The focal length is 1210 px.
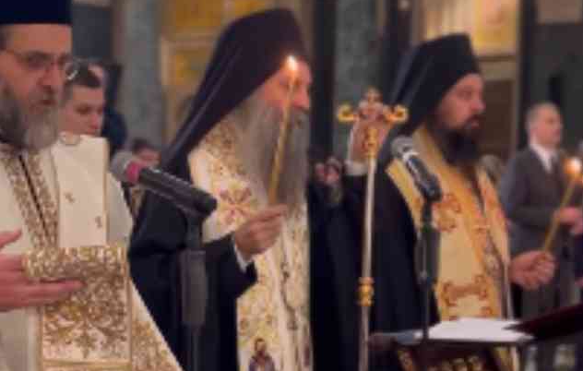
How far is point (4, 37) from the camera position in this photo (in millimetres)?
2364

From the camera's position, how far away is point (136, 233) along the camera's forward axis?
11.3 feet

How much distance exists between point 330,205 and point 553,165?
4342 mm

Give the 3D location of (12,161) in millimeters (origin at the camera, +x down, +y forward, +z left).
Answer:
(-49, 2424, 564)

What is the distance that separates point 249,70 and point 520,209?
4.48 meters

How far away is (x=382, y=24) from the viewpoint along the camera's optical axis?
17.3 meters

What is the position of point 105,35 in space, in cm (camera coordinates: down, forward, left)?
(-182, 1460, 226)

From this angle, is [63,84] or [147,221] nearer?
[63,84]

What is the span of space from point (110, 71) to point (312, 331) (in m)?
2.02

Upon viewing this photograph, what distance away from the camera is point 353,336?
3713mm

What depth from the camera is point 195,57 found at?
753 inches

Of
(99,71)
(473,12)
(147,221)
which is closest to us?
(147,221)

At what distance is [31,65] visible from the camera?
2.35 metres

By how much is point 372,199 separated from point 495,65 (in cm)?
1435

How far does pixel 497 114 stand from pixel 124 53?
5.79 metres

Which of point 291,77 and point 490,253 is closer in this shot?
point 291,77

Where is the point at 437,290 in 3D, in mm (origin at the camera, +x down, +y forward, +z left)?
(372, 4321, -520)

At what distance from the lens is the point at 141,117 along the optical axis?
13.5 m

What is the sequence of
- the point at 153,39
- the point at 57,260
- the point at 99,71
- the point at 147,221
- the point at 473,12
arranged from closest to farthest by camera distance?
the point at 57,260 < the point at 147,221 < the point at 99,71 < the point at 153,39 < the point at 473,12

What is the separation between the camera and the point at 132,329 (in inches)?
93.3

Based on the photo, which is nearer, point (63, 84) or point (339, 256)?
point (63, 84)

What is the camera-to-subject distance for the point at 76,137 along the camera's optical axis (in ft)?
8.57

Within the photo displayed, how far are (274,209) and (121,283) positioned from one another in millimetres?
847
